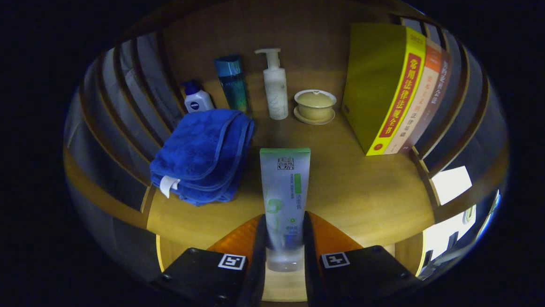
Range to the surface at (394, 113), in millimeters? 148 millimetres
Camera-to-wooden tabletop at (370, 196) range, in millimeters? 190 millimetres
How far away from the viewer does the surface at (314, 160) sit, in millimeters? 248 millimetres
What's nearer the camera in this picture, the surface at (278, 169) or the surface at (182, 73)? The surface at (278, 169)
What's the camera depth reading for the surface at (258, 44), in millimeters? 224 millimetres
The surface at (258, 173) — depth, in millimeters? 249 millimetres
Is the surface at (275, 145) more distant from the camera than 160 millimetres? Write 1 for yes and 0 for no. 1
